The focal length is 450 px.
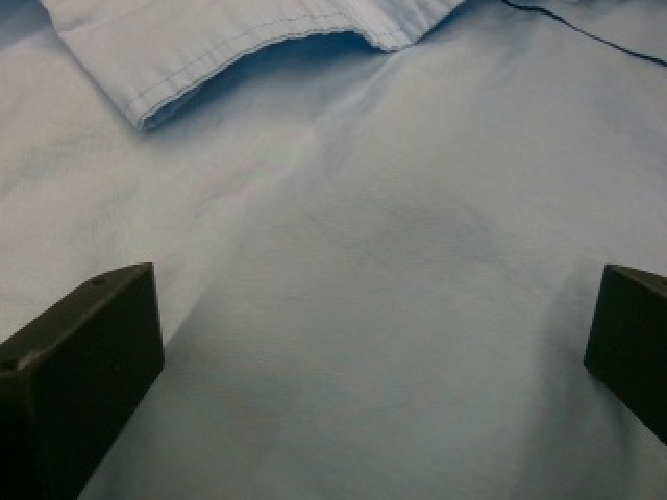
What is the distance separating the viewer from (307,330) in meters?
0.100

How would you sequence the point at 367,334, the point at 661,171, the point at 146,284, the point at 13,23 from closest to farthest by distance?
the point at 146,284, the point at 367,334, the point at 661,171, the point at 13,23

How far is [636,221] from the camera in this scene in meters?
0.113

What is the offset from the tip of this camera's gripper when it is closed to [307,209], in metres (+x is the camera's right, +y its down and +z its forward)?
(-0.016, -0.018, 0.001)

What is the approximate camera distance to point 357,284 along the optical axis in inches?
4.13

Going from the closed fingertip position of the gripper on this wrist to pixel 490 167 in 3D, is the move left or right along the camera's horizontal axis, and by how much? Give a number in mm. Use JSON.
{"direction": "right", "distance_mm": 32}

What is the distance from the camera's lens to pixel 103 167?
0.396 ft

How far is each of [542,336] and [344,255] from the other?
0.048 meters

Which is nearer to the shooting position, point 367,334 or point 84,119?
point 367,334

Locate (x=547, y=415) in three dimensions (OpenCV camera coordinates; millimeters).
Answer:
(43, 34, 91)

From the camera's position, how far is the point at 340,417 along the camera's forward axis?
9.1 cm

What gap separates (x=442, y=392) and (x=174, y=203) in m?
0.079

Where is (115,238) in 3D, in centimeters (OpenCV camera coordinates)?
(-5.3, -0.3, 11.1)

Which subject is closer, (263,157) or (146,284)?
(146,284)

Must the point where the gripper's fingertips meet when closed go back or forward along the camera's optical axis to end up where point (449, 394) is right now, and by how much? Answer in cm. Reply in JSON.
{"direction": "back", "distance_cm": 2.0}

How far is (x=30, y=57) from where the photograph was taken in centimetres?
14.0

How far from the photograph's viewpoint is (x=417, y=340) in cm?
9.9

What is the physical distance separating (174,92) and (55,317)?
8.1 cm

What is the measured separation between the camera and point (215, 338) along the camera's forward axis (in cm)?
9.9

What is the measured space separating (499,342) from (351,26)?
0.100 metres

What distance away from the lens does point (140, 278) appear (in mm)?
77

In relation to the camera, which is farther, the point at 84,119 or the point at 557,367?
the point at 84,119

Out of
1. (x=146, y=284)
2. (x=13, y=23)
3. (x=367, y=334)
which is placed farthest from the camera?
(x=13, y=23)

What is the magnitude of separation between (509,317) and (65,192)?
0.114 meters

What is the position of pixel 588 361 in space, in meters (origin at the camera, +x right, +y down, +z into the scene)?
(0.053, 0.023, 0.094)

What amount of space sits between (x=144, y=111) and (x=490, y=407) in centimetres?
11.3

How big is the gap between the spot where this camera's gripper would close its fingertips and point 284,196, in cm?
3.1
